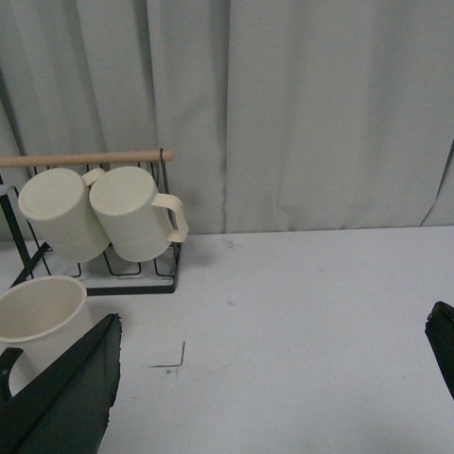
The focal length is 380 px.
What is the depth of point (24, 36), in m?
0.426
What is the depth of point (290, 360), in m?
0.413
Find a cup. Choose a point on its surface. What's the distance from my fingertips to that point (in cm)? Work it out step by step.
Where the fingertips would meet: pixel (257, 316), depth ≈ 10.0 cm
Cup: pixel (128, 203), depth ≈ 41.2 cm
Ahead = object depth - fingertip depth = 41.2 - 10.0 = 31.2 cm
Right of the fingertips ≈ -11.7 cm
Down from the fingertips ≈ -5.3 cm
Distance = √(ahead² + right² + down²) = √(31.2² + (-11.7)² + (-5.3)²) = 33.7 cm
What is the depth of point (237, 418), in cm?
35.4
